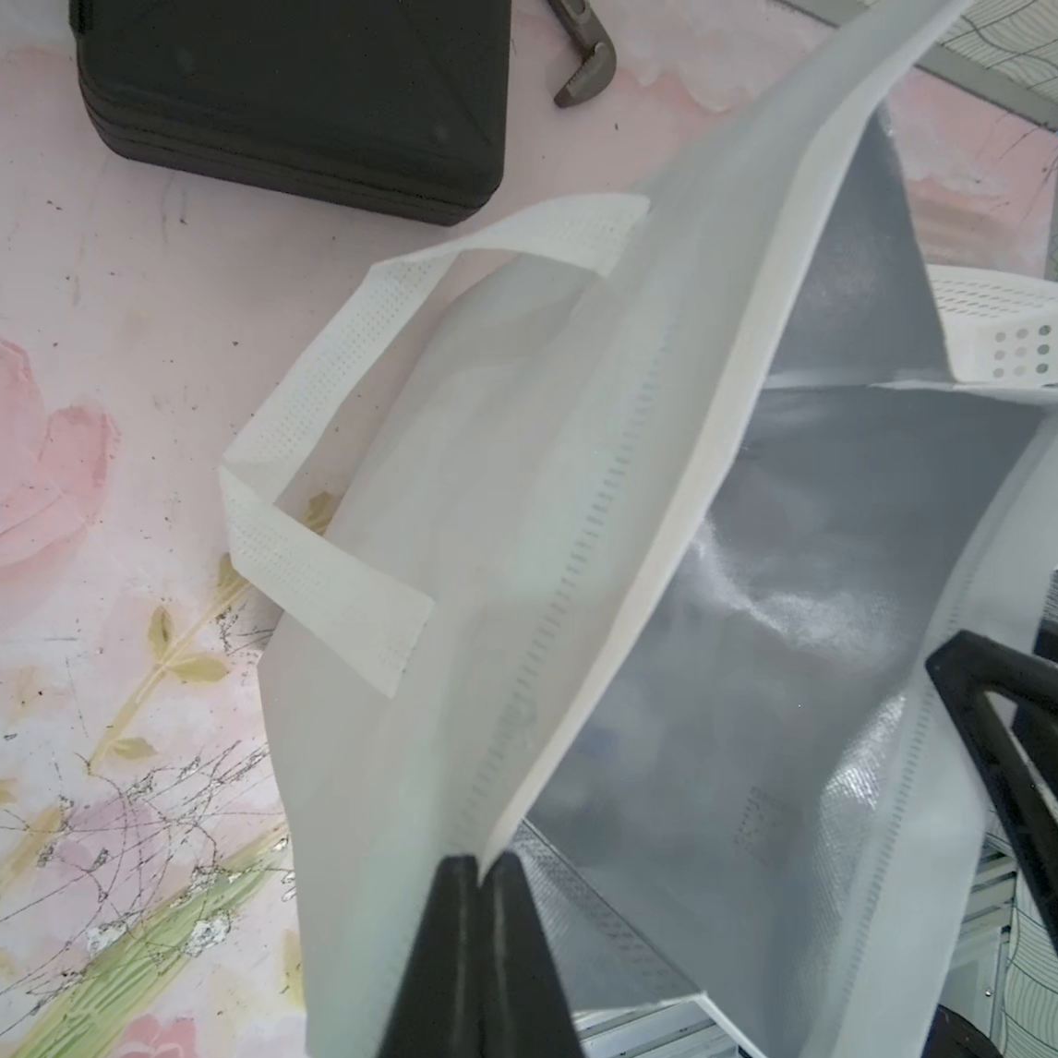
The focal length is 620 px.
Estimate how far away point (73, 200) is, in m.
0.294
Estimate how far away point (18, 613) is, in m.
0.302
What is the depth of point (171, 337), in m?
0.316
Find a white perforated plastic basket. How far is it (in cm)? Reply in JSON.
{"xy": [1019, 325], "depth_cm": 53.8}
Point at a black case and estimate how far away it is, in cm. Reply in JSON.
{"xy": [342, 102], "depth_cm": 27.7}
